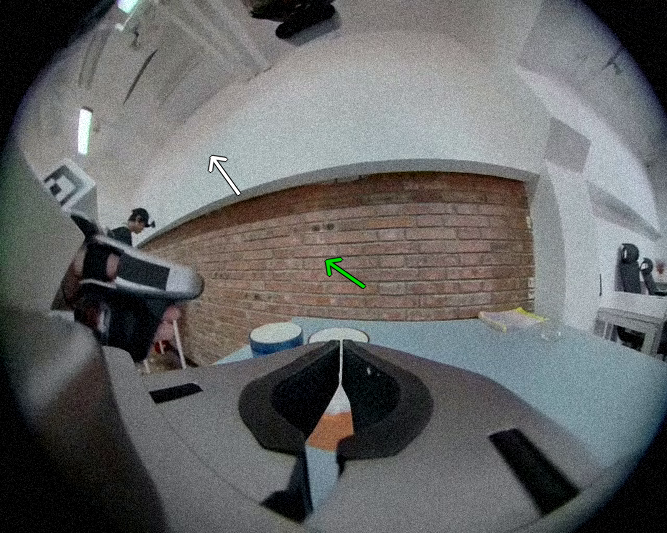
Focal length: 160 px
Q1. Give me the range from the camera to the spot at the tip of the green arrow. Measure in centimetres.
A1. around 72.7 centimeters

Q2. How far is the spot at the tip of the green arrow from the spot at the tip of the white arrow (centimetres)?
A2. around 113.9 centimeters

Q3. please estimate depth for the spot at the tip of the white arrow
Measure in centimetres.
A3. around 80.6 centimeters

